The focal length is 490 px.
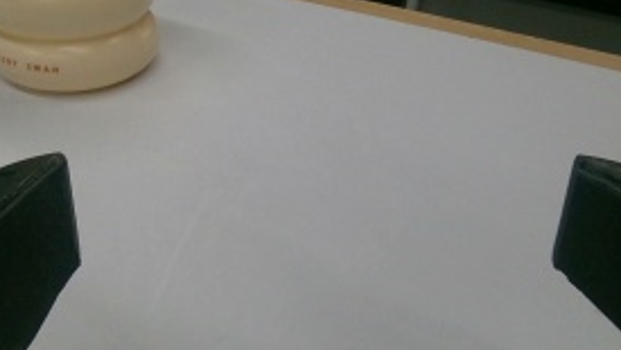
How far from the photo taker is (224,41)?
350 mm

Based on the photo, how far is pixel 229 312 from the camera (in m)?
0.18

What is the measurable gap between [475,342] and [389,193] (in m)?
0.08

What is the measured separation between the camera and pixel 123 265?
186 millimetres

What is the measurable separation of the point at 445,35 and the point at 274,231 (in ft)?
0.88

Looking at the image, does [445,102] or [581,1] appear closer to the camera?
[445,102]

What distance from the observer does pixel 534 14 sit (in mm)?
1573

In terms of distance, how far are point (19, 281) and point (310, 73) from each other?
27.2 cm

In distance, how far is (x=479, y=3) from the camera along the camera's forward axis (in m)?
1.62

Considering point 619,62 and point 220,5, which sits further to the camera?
point 619,62

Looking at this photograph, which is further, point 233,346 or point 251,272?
point 251,272

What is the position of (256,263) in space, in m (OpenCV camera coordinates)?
(-0.022, 0.035, 0.195)

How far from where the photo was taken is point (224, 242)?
0.20 meters

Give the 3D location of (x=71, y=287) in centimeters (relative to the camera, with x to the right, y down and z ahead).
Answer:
(-8.7, 4.1, 17.4)

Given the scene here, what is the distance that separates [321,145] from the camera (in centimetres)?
26.2

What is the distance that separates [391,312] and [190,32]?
0.852 feet

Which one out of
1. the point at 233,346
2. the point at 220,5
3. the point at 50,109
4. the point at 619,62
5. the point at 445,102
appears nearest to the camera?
the point at 233,346

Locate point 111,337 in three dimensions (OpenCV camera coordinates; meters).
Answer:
(-0.067, 0.055, 0.162)

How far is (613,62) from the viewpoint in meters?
0.44

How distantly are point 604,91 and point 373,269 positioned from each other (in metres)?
0.25

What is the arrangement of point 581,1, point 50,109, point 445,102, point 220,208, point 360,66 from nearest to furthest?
point 220,208 → point 50,109 → point 445,102 → point 360,66 → point 581,1

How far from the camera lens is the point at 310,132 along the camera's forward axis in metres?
0.27

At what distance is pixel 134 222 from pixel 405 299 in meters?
0.11
